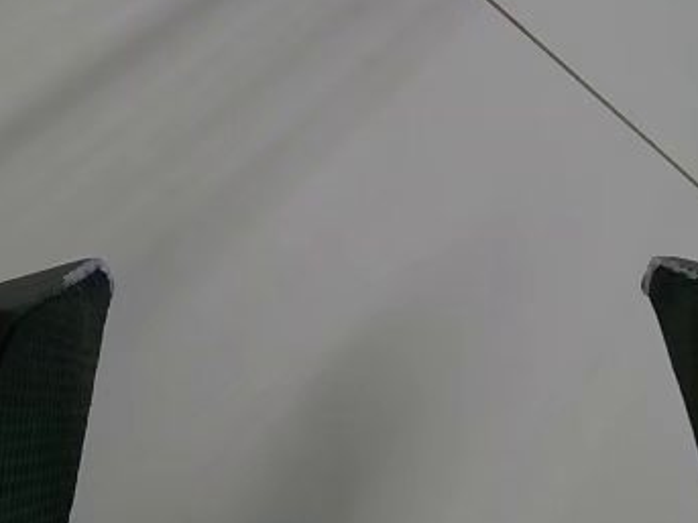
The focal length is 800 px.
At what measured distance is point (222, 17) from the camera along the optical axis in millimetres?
217

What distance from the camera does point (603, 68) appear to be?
26.2 cm

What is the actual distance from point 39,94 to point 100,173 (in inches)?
1.01

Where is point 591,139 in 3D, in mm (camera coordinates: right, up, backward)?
(75, 38, -246)

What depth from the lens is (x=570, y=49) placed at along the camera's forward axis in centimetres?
26.0

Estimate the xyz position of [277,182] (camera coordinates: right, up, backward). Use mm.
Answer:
(-18, 20, -200)

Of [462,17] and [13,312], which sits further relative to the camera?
[462,17]

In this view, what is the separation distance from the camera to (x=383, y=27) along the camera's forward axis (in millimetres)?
236

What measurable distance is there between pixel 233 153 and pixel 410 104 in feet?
0.186

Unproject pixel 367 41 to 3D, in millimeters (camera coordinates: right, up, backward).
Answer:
(5, 65, -231)

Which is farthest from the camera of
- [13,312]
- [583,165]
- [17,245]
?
[583,165]

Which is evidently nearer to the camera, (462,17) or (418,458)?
(418,458)

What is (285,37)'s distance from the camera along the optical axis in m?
0.221

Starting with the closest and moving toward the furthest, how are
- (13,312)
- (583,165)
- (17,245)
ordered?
(13,312), (17,245), (583,165)

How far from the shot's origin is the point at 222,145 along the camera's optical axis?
19.9 centimetres

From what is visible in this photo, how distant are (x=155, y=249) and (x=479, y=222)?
0.283ft

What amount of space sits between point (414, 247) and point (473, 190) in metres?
0.028

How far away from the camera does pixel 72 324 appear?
0.088 metres

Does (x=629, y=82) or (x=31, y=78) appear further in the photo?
(x=629, y=82)

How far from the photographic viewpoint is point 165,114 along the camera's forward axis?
197 mm

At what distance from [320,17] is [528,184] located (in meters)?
0.077

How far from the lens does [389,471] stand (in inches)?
6.84
